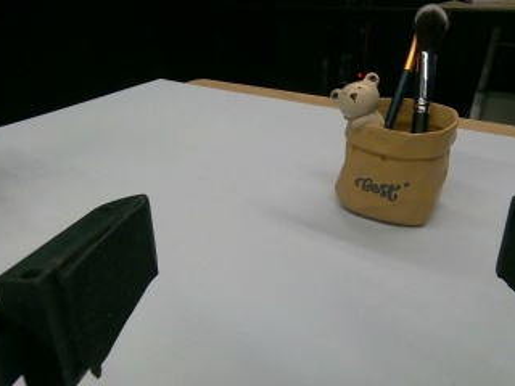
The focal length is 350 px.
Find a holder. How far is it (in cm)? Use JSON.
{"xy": [395, 168], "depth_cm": 23.8}
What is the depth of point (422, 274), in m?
0.224
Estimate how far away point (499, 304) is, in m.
0.201
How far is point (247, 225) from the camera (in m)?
0.277
